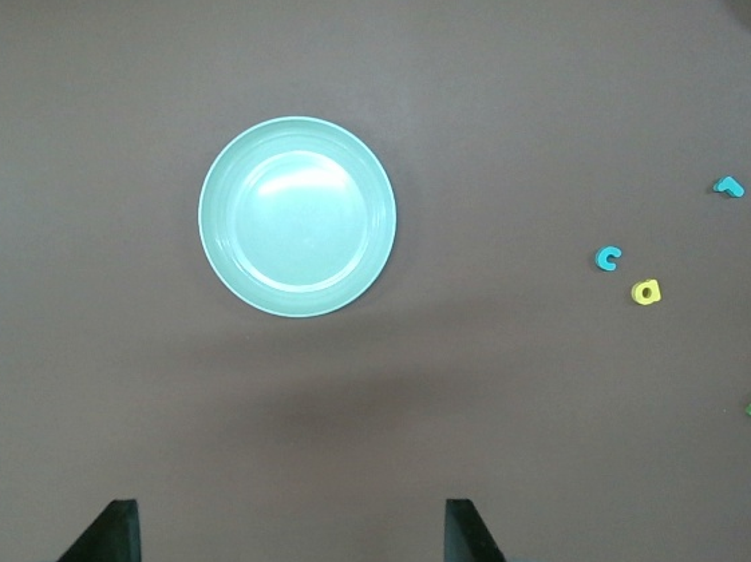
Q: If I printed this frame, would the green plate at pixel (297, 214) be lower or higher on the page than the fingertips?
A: Higher
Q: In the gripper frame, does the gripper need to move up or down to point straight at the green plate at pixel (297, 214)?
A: Up
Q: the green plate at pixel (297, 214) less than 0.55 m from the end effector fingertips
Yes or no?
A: Yes
